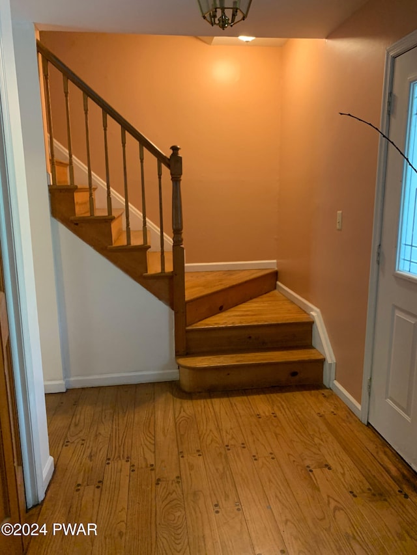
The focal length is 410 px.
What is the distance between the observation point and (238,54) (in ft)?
12.1

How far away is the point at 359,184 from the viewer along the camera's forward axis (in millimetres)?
2398

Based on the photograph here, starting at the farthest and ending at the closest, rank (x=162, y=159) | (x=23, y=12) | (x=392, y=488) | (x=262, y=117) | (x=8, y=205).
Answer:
1. (x=262, y=117)
2. (x=162, y=159)
3. (x=23, y=12)
4. (x=392, y=488)
5. (x=8, y=205)

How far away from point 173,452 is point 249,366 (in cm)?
88

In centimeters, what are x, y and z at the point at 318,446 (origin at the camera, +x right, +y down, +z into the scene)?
(61, 93, 223)

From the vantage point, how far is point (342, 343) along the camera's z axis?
2.69m

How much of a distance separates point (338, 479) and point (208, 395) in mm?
1065

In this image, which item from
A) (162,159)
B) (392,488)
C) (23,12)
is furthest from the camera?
(162,159)

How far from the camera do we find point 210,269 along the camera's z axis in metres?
4.00

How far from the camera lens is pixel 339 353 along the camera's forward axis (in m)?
2.75

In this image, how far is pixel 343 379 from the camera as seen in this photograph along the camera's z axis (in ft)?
8.83

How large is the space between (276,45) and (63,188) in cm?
241

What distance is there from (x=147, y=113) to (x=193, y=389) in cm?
245

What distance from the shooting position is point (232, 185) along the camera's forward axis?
3910 mm

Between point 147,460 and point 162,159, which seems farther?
point 162,159

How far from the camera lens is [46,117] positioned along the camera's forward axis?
3010 mm

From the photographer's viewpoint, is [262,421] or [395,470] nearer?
[395,470]

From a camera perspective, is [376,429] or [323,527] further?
[376,429]

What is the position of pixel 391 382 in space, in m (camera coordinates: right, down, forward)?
(0.98, 0.56, 2.18)

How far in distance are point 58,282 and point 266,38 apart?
2689 mm

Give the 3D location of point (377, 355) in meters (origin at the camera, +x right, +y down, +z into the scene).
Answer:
(0.96, 0.44, 2.30)

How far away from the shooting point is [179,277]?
2.85 meters

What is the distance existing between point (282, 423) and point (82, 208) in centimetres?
202
